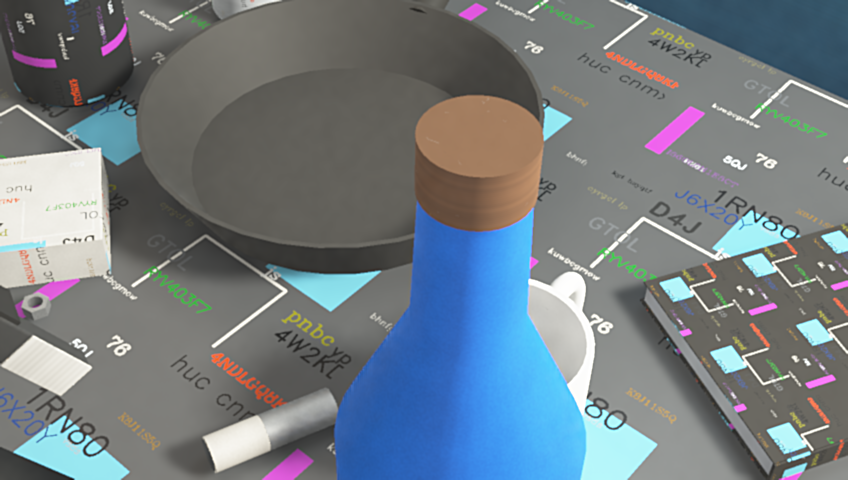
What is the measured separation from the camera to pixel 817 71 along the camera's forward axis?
2.891 ft

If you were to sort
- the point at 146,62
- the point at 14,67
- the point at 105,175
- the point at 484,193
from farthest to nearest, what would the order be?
the point at 146,62, the point at 14,67, the point at 105,175, the point at 484,193

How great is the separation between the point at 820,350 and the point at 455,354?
358 mm

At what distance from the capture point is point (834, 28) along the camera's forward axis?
2.796 feet

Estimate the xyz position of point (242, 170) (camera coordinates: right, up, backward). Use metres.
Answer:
(-0.110, 0.042, -0.712)

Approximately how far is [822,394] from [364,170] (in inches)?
11.57

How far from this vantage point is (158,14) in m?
0.837

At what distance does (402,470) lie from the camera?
0.324 metres

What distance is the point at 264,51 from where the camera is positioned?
30.36 inches

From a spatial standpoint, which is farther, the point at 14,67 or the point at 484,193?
the point at 14,67

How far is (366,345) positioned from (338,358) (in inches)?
0.67

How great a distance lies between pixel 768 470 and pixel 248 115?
385 mm

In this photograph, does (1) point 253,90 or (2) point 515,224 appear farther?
(1) point 253,90

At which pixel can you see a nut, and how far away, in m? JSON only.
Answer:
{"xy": [33, 302], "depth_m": 0.634}

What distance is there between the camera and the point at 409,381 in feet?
1.036

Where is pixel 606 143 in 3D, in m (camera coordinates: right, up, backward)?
(0.116, 0.061, -0.743)

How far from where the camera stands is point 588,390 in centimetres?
60.1

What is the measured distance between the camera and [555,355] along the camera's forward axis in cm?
56.3
